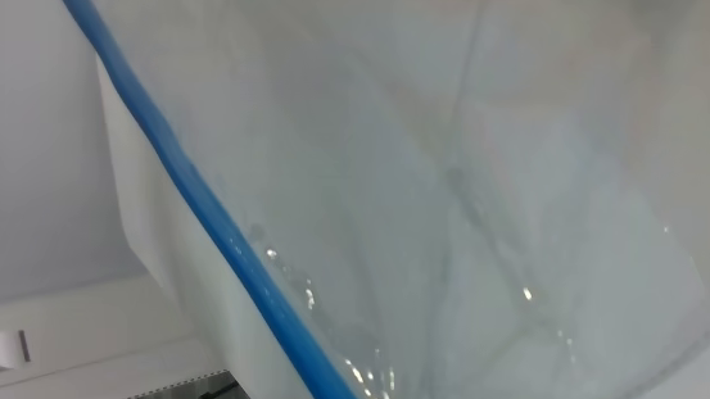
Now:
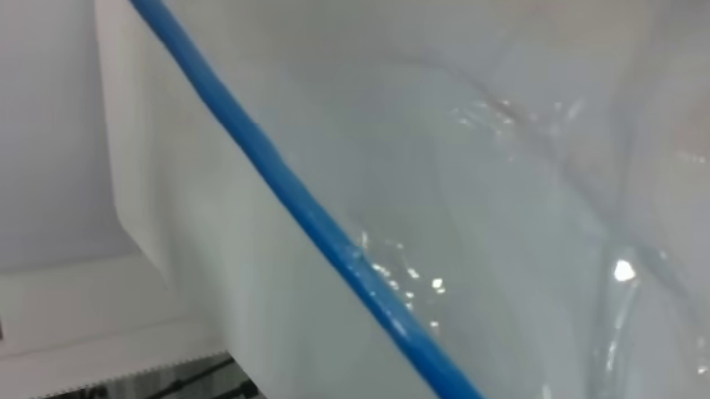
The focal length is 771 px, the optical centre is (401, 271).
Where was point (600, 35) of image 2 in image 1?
[529, 50]
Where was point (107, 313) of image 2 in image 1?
[128, 332]
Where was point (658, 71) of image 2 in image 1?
[583, 85]
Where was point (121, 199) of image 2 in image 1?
[128, 221]
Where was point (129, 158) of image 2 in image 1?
[132, 180]
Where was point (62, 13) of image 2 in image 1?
[63, 41]
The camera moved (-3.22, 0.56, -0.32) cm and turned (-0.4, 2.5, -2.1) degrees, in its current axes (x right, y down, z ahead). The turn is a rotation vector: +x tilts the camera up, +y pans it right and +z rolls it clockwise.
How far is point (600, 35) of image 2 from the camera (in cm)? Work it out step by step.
In image 1: (529, 50)
Lens distortion: small
With the camera's turn undone = (529, 50) rotated by (0.4, -2.5, 2.1) degrees = (503, 50)
Parallax in x = 503 - 600 = -97 px
Pixels from centre = 503 - 401 = 102 px
Depth = (focal length × move right - pixels from centre × move ahead) / parallax = (771 × (-3.22) - 102 × (-0.32)) / (-97) = (-2482.62 - (-32.64)) / (-97) = -2449.98 / (-97) = 25.3 cm
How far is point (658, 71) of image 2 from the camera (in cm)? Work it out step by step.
In image 1: (583, 85)
Lens distortion: small
With the camera's turn undone = (583, 85) rotated by (0.4, -2.5, 2.1) degrees = (555, 87)
Parallax in x = 555 - 658 = -103 px
Pixels from centre = 555 - 401 = 154 px
Depth = (focal length × move right - pixels from centre × move ahead) / parallax = (771 × (-3.22) - 154 × (-0.32)) / (-103) = (-2482.62 - (-49.28)) / (-103) = -2433.34 / (-103) = 23.6 cm
